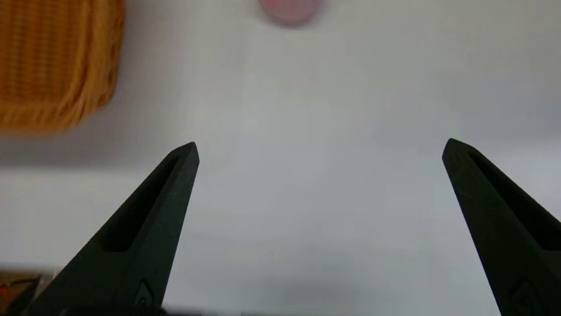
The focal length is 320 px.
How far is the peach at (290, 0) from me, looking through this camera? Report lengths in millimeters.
270 mm
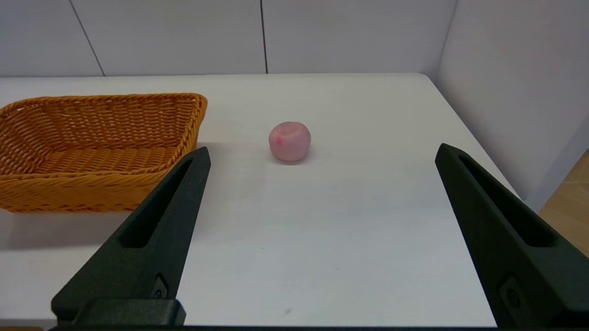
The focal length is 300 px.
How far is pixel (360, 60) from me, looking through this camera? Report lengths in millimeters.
669 mm
